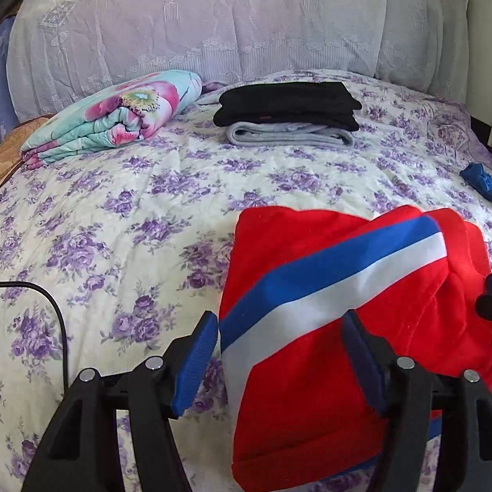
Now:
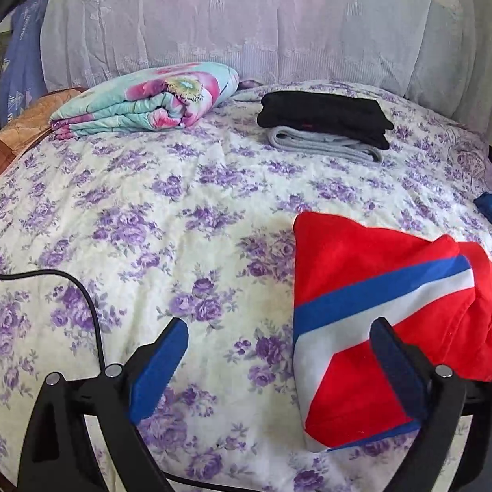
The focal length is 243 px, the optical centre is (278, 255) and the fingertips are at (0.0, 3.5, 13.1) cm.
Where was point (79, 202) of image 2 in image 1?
[40, 231]
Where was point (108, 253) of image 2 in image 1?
[58, 279]
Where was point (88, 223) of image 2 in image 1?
[45, 251]
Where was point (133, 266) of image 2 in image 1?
[80, 290]
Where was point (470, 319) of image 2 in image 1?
[444, 300]
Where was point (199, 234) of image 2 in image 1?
[144, 248]
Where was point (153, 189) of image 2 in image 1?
[105, 207]
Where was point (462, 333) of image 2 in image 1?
[435, 318]
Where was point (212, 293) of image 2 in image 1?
[151, 311]
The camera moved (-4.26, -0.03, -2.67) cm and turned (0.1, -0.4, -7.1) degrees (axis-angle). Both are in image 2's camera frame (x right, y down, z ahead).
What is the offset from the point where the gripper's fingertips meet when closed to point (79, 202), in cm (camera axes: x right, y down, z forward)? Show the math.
In image 1: (40, 231)
Lens distortion: too large to triangulate
Depth by eye ≈ 20.9 cm
Right of the camera ≈ -23.4 cm
Down from the camera ≈ -6.3 cm
From the fingertips = (right, down, depth) - fingertips = (-23.4, -6.3, 20.9) - (0.0, 3.5, 13.1) = (-23.4, -9.8, 7.8) cm
Would closing now pinch that exact spot? no
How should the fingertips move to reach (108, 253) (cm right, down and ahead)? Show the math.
In image 1: (58, 279)
Lens distortion: too large to triangulate
Depth by eye ≈ 17.1 cm
Right of the camera ≈ -14.5 cm
Down from the camera ≈ -0.2 cm
From the fingertips = (right, down, depth) - fingertips = (-14.5, -0.2, 17.1) - (0.0, 3.5, 13.1) = (-14.5, -3.7, 4.0) cm
Would closing now pinch that exact spot? no
